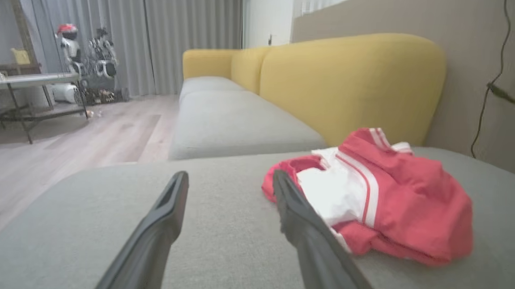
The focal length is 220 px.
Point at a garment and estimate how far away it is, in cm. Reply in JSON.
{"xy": [386, 198], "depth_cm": 26.8}
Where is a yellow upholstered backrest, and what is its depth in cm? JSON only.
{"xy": [351, 83], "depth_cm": 70.9}
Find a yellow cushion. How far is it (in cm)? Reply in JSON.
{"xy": [205, 62], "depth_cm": 274.7}
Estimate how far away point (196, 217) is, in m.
0.323
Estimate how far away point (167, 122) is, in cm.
218.0
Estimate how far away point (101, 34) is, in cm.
290.9
